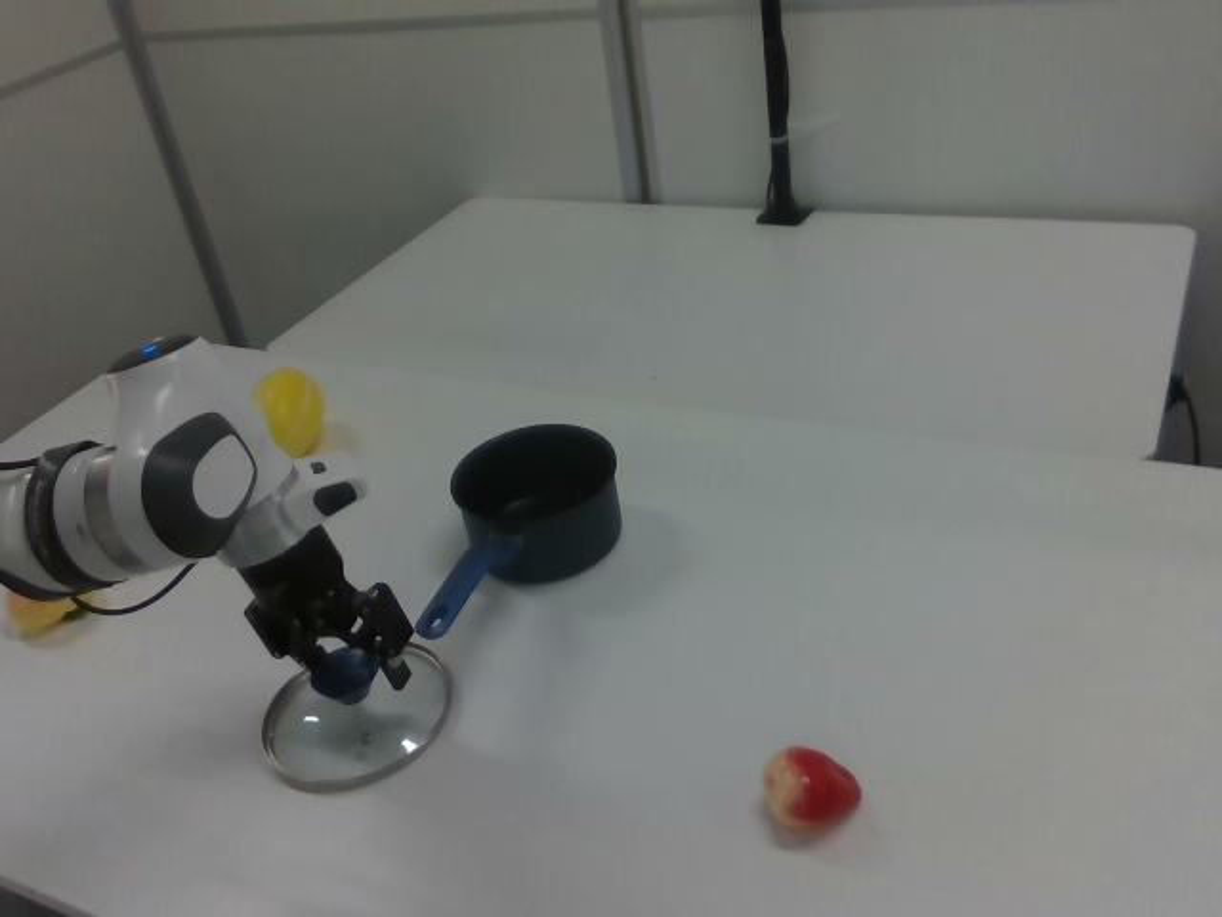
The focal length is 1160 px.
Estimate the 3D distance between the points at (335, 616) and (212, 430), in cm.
21.5
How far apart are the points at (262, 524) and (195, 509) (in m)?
0.109
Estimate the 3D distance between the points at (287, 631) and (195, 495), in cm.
28.0
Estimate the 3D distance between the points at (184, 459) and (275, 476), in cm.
11.5
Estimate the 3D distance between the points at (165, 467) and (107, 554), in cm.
7.5
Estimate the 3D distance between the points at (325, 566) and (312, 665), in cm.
12.8
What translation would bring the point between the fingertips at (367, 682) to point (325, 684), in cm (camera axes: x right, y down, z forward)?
-3.9, 0.3, 0.6
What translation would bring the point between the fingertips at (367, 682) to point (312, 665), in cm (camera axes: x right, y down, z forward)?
-4.7, -1.6, -0.6
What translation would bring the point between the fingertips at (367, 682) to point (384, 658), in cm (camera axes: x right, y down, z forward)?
2.5, -3.1, -5.2
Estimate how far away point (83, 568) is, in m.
0.794
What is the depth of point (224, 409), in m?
0.847
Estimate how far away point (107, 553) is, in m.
0.782
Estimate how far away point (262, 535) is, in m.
0.889
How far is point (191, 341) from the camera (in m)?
0.841
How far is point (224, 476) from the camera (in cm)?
80.6
